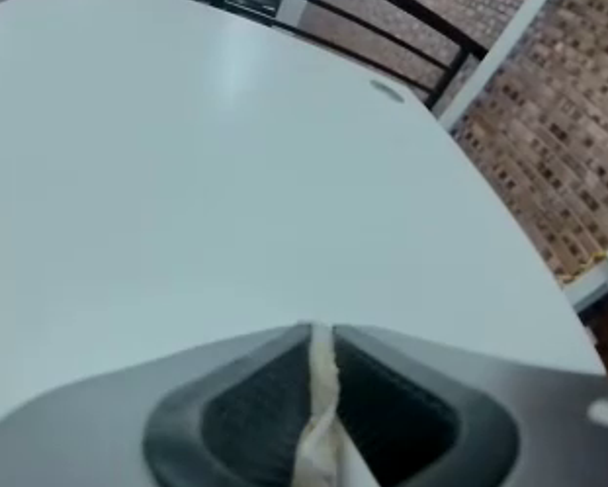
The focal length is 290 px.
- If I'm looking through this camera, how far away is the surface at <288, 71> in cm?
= 30.6
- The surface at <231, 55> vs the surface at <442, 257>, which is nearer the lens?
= surface at <442, 257>
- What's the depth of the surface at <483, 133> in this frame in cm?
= 141.3
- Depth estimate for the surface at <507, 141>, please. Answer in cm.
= 128.8
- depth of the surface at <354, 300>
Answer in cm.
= 15.5
